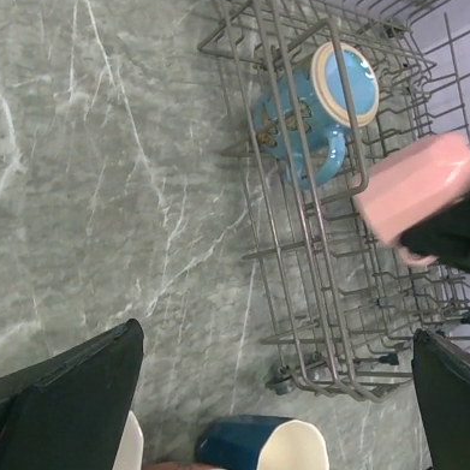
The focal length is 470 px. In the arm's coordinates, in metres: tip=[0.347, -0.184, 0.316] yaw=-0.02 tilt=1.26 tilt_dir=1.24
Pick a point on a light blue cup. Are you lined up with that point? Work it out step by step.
Light blue cup: at (316, 73)
Spot straight below the gripper: (20, 369)
Offset right in the image ≈ 0.163 m
Offset up in the image ≈ 0.266 m
Image right, in the arm's axes = (cos(yaw), sin(yaw)) = (cos(-0.02), sin(-0.02)) = (1.000, -0.020)
Image up, in the arm's axes = (-sin(yaw), cos(yaw)) = (0.020, 1.000)
Move = offset right × image right + offset up × image up = 0.163 × (1.000, -0.020) + 0.266 × (0.020, 1.000) = (0.168, 0.263) m
Goal = tip + move = (0.347, -0.184) + (0.168, 0.263) = (0.515, 0.079) m
Length of the move = √(0.168² + 0.263²) = 0.312 m
Lined up (within 0.02 m)? 0.312 ≥ 0.02, so no
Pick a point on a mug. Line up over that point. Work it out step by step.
Mug: at (279, 457)
Spot straight below the gripper: (20, 369)
Offset right in the image ≈ 0.193 m
Offset up in the image ≈ -0.068 m
Image right, in the arm's axes = (cos(yaw), sin(yaw)) = (cos(-0.02), sin(-0.02)) = (1.000, -0.020)
Image up, in the arm's axes = (-sin(yaw), cos(yaw)) = (0.020, 1.000)
Move = offset right × image right + offset up × image up = 0.193 × (1.000, -0.020) + (-0.068) × (0.020, 1.000) = (0.192, -0.072) m
Goal = tip + move = (0.347, -0.184) + (0.192, -0.072) = (0.539, -0.256) m
Length of the move = √(0.192² + (-0.072)²) = 0.205 m
Already lined up (within 0.02 m)? 0.205 ≥ 0.02, so no
